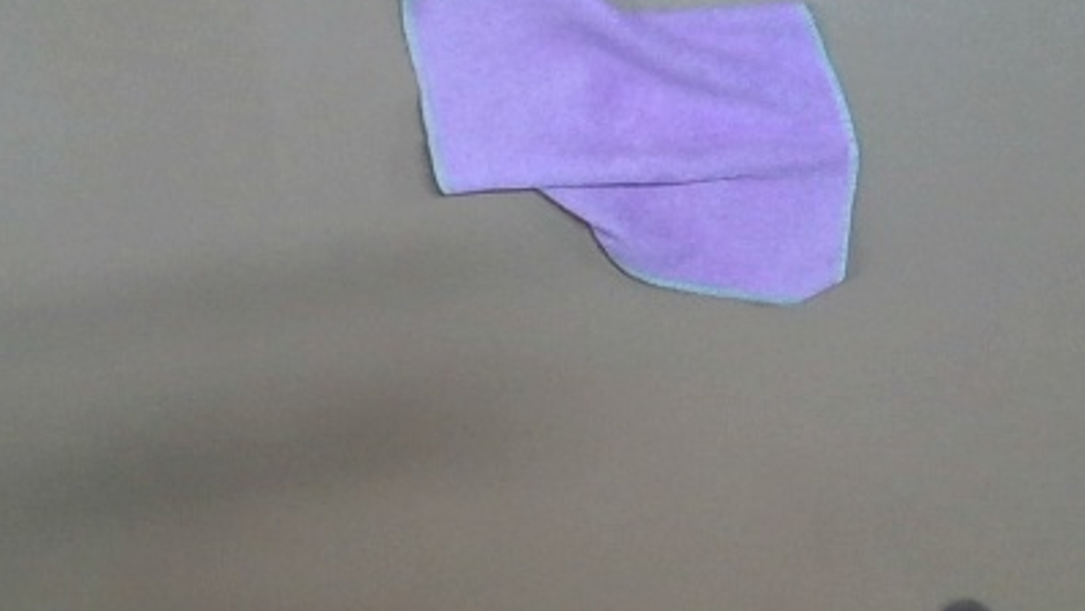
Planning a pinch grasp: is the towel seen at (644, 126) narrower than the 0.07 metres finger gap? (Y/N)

N

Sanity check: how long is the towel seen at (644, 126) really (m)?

0.25 metres

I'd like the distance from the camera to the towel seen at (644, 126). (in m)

0.60 metres

